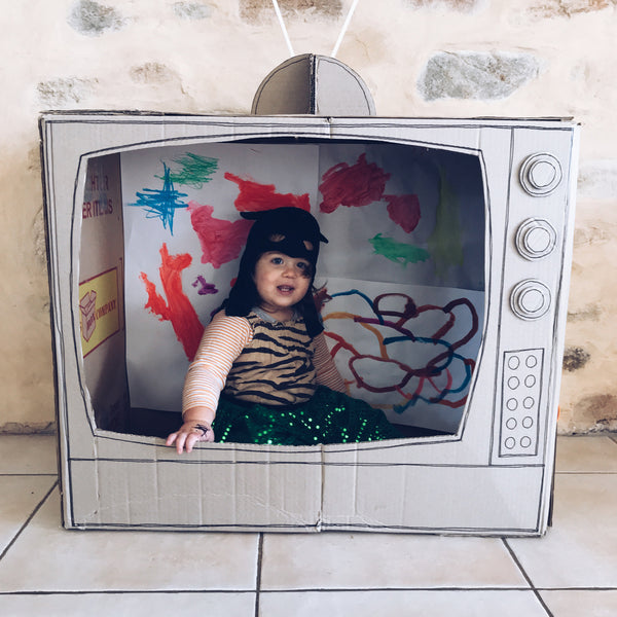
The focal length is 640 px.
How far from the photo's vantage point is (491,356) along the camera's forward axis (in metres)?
0.81

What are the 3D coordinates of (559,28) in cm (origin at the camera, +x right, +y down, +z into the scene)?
(45, -50, 115)

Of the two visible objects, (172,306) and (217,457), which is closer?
(217,457)

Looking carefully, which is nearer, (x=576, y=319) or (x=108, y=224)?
(x=108, y=224)

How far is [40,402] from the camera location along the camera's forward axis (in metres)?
1.24

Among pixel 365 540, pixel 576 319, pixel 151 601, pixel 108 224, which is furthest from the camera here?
pixel 576 319

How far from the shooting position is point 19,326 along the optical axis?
47.6 inches

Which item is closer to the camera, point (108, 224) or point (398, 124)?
point (398, 124)

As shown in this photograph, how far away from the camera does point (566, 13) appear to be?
1.14 meters

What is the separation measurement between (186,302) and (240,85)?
1.31 feet

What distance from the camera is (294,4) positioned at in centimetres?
113

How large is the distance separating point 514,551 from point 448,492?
0.11 metres

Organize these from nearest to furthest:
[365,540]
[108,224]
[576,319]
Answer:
[365,540]
[108,224]
[576,319]

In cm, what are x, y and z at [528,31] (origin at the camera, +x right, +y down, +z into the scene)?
(39, -50, 115)

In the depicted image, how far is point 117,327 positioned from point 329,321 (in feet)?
1.23

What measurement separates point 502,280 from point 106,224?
611 millimetres

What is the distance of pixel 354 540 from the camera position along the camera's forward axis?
86 cm

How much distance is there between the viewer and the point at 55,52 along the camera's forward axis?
1.13 metres

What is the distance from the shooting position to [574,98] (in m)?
1.17

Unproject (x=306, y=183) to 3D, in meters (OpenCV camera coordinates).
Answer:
(0.00, -0.22, 1.11)

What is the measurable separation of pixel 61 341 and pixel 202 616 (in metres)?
0.37

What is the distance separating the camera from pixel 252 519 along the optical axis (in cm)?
86

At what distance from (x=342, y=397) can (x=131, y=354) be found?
38cm
